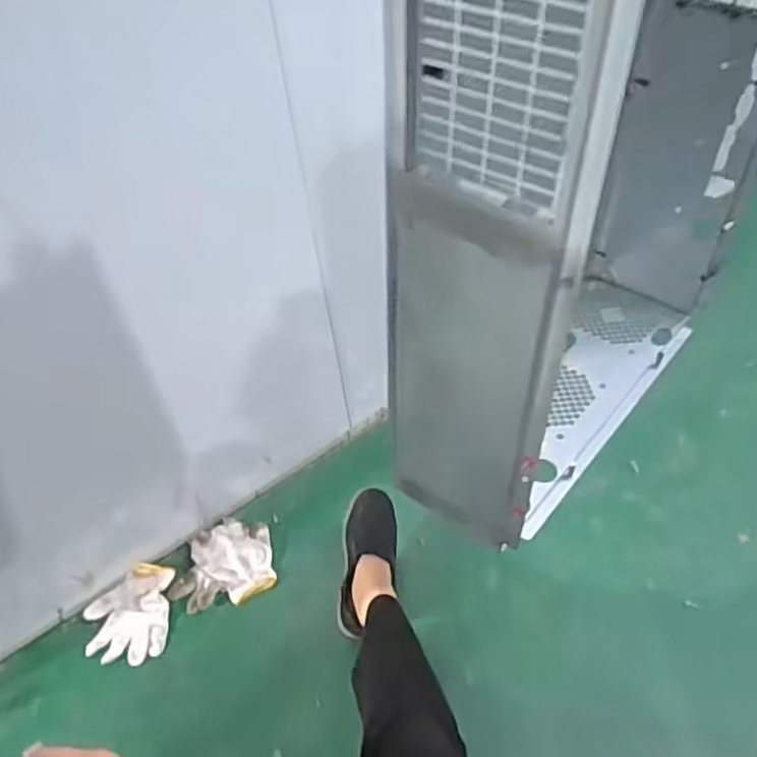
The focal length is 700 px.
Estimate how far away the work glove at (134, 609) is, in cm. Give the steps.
Edges: (139, 563), (139, 666)
True span ≈ 17.4 cm
Apparent span = 666 − 563 = 103 px
Depth = focal length × true span ÷ apparent span = 700 × 17.4 ÷ 103 = 118.3 cm
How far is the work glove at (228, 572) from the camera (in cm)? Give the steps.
Edges: (169, 587), (273, 586)
True span ≈ 18.4 cm
Apparent span = √((273 − 169)² + (587 − 586)²) = 104 px
Depth = focal length × true span ÷ apparent span = 700 × 18.4 ÷ 104 = 123.8 cm
